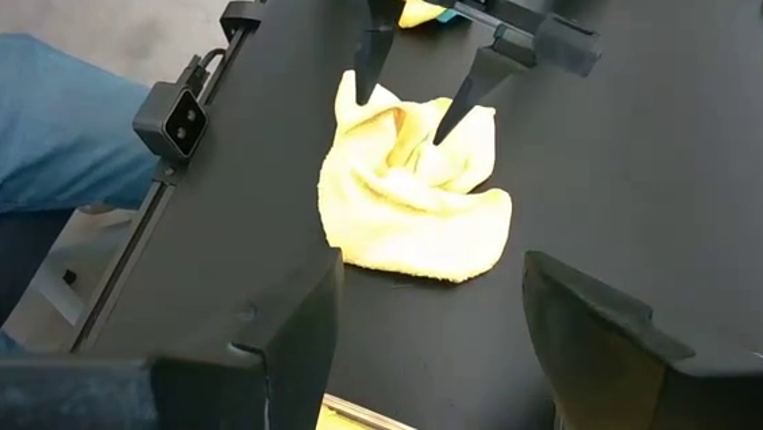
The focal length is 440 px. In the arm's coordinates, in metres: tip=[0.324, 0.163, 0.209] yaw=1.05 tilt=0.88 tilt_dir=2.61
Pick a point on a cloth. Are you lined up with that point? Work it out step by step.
Cloth: at (404, 114)
Going straight down, the gripper lands at: (408, 373)
Gap right in the picture ≈ -0.003 m
Gap up in the picture ≈ 0.185 m
Picture right, in the arm's axes = (cos(yaw), sin(yaw)) = (cos(1.05), sin(1.05)) = (0.498, 0.867)
Picture up, in the arm's axes = (-sin(yaw), cos(yaw)) = (-0.867, 0.498)
Move = gap right · picture right + gap up · picture up = -0.003 · (0.498, 0.867) + 0.185 · (-0.867, 0.498) = (-0.162, 0.090) m
Target = tip + move = (0.324, 0.163) + (-0.162, 0.090) = (0.162, 0.253) m
Length of the move = √((-0.162)² + 0.090²) = 0.185 m
Lined up (within 0.02 m)? 0.185 ≥ 0.02, so no
